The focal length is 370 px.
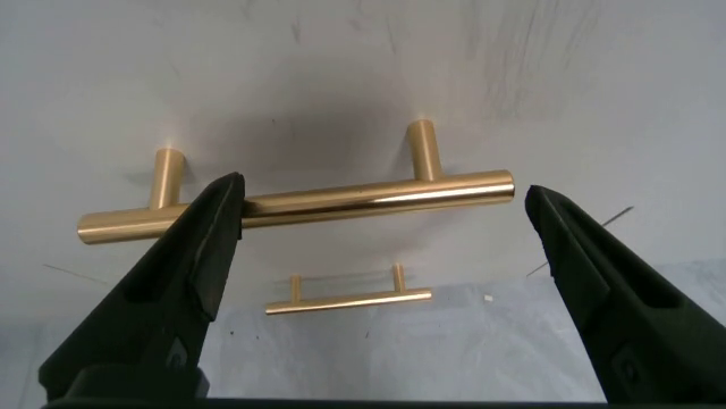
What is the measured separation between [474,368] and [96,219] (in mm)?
459

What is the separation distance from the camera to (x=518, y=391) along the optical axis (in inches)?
18.05

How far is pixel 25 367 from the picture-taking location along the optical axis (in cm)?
50.8

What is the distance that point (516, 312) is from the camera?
488 mm

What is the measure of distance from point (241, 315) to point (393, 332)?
20.9 centimetres

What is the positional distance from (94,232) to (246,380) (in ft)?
1.361

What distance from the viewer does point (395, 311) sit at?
0.497 m

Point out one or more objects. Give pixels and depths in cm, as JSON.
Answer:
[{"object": "handle", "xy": [294, 205], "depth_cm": 13.5}]

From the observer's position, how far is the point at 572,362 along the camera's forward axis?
46.6cm

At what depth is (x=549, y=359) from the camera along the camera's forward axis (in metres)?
0.468

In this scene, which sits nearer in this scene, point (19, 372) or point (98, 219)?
point (98, 219)

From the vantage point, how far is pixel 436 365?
47.3 centimetres

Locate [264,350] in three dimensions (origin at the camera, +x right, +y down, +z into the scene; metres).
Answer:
(-0.130, 0.196, 0.493)

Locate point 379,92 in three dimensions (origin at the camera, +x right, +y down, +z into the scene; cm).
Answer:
(0.6, -3.7, 12.2)

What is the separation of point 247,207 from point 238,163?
28mm

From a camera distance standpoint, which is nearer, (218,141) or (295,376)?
(218,141)

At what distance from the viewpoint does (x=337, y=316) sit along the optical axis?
500mm
